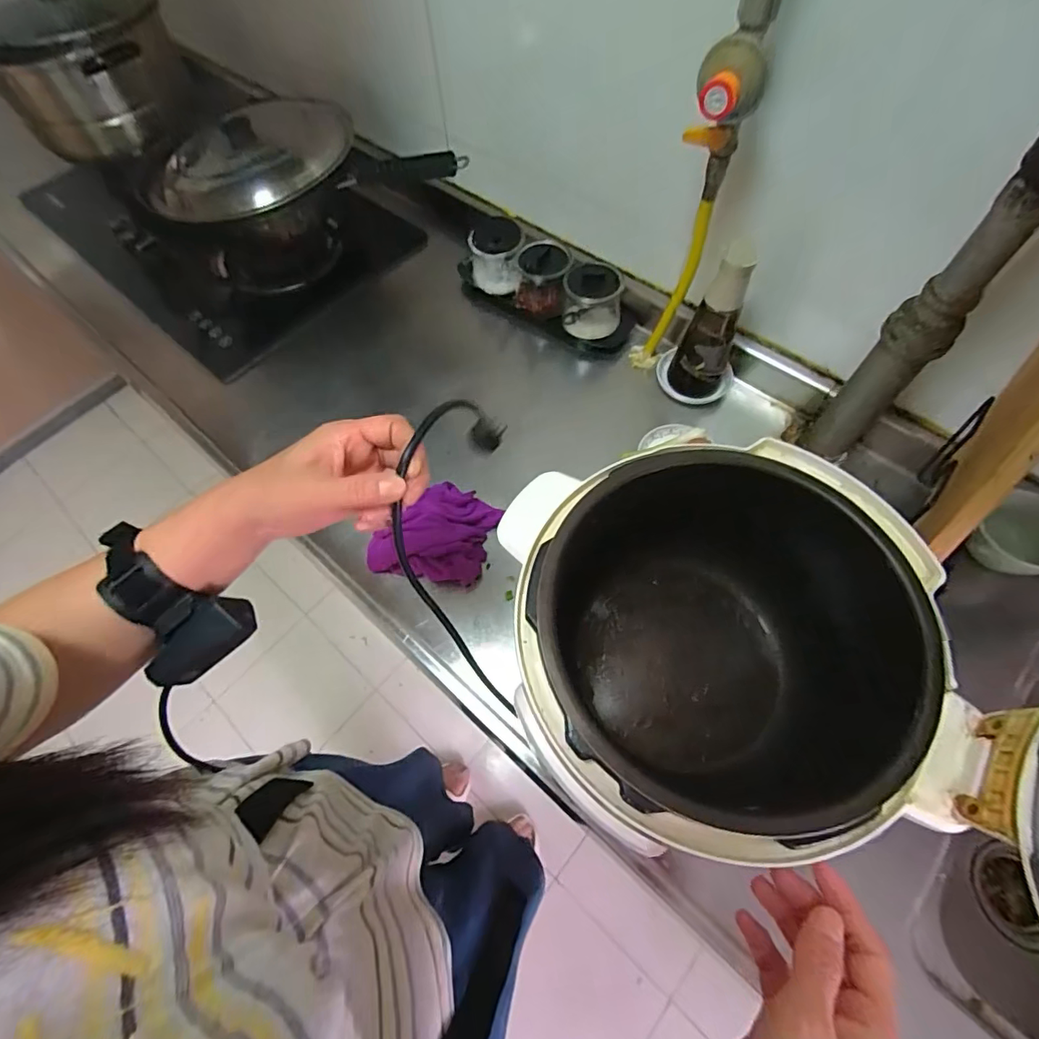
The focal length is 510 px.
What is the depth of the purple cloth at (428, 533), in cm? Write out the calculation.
Opposite edges: (371, 536), (482, 574)
Actual span ~ 13.5 cm
Span in pixels = sqrt((482 - 371)**2 + (574 - 536)**2) = 117 px
Depth = focal length * actual span / span in pixels = 510 * 13.5 / 117 = 58.8 cm
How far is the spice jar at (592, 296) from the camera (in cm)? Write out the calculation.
Opposite edges: (592, 260), (592, 342)
Actual span ~ 11.7 cm
Span in pixels = 342 - 260 = 82 px
Depth = focal length * actual span / span in pixels = 510 * 11.7 / 82 = 72.8 cm
